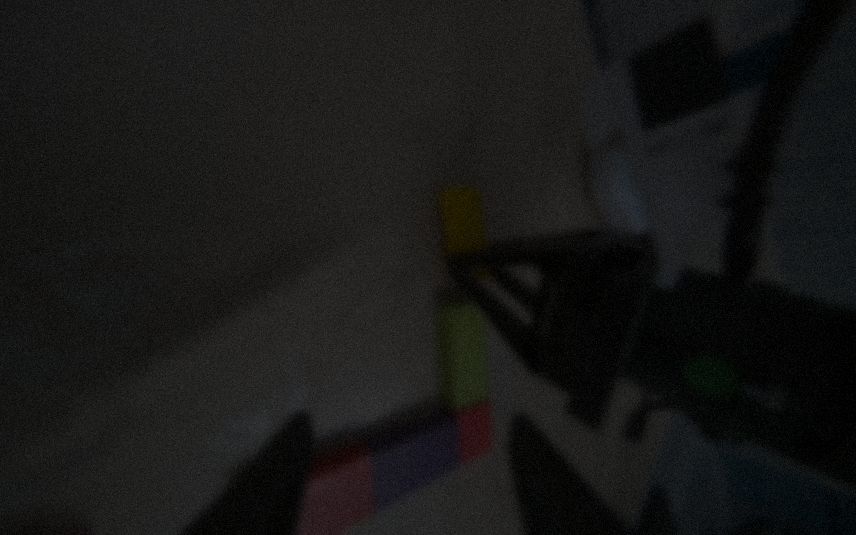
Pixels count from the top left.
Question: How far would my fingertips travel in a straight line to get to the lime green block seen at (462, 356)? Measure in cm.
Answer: 10.3 cm

